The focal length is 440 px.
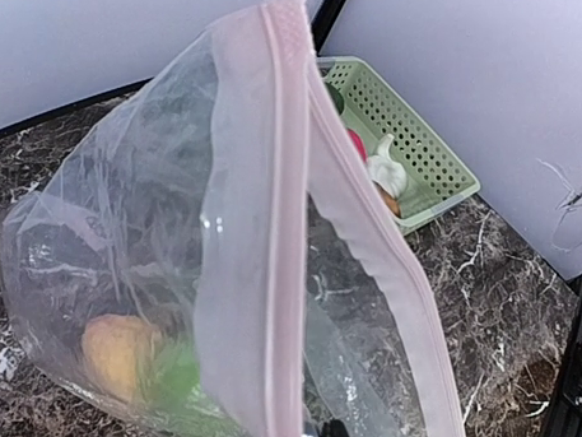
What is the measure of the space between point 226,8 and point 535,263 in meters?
0.658

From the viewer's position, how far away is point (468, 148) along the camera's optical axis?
0.771 m

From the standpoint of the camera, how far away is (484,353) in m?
0.500

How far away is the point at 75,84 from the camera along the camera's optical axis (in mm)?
507

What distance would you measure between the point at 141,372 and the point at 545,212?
755 millimetres

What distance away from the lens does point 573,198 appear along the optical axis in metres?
0.669

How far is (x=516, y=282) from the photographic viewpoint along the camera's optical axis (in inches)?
24.03

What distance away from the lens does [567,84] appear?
0.600m

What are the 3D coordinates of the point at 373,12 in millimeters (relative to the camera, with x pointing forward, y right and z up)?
(770, 158, 399)

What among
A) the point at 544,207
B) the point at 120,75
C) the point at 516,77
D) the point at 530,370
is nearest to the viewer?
the point at 530,370

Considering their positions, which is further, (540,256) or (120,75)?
(540,256)

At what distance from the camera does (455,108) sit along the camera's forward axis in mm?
755

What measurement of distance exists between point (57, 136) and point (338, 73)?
1.415 feet

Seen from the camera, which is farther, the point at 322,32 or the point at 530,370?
the point at 322,32

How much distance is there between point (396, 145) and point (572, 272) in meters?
0.441

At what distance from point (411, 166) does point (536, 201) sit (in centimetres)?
27.8

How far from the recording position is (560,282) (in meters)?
0.662

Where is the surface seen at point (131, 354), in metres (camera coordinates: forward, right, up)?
(0.205, -0.081, -0.069)

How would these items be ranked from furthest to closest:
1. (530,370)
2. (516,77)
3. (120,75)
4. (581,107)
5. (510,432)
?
1. (516,77)
2. (581,107)
3. (120,75)
4. (530,370)
5. (510,432)

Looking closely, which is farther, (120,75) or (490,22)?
(490,22)

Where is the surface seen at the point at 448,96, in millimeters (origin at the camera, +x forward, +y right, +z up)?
(750, 291, 226)

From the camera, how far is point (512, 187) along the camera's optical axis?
29.25 inches

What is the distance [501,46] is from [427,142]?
0.238 metres
